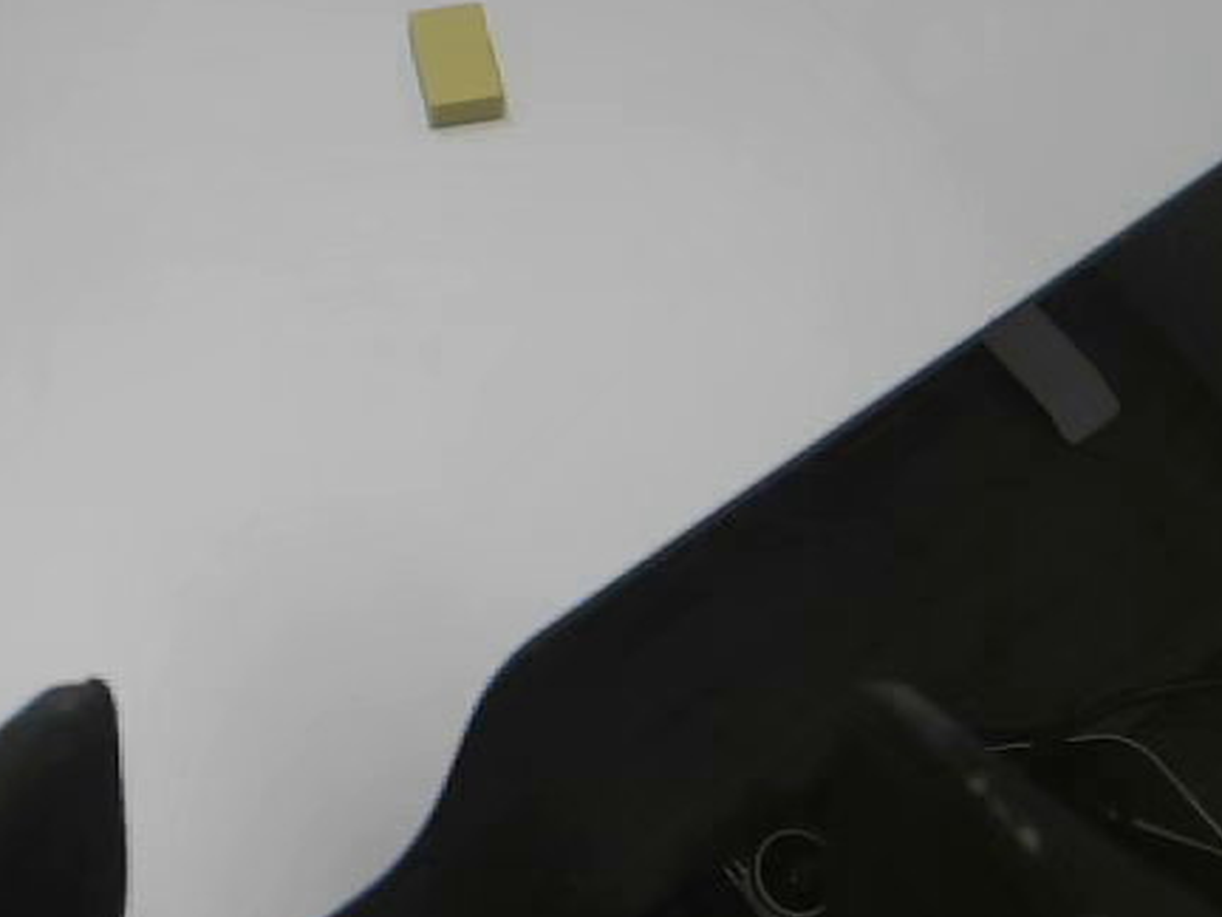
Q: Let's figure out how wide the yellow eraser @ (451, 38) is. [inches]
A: 0.8 inches
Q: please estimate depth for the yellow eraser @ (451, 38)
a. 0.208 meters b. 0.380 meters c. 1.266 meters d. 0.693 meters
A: b
